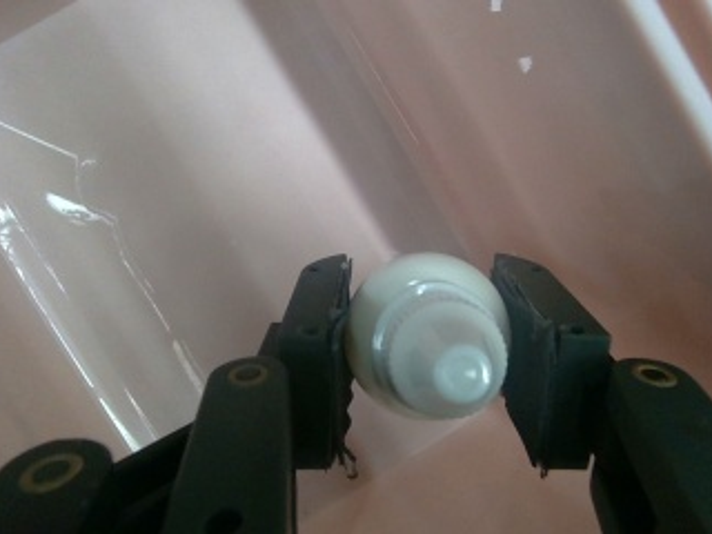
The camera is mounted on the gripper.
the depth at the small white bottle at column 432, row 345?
Approx. 7.7 centimetres
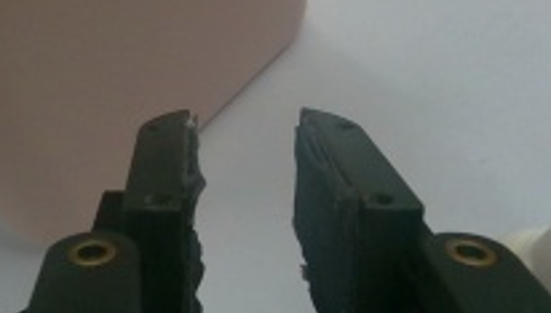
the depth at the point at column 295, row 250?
Approx. 19.3 centimetres
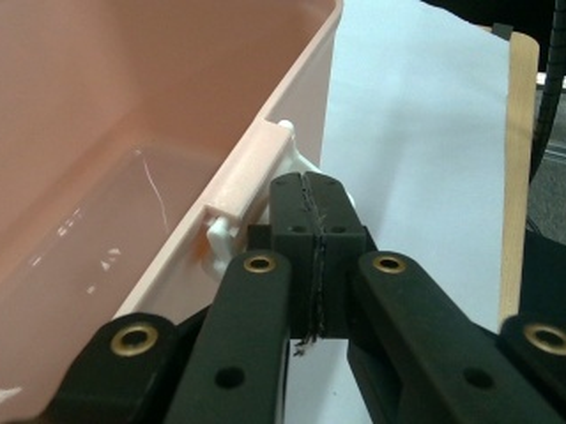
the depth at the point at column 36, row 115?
Approx. 21.0 centimetres
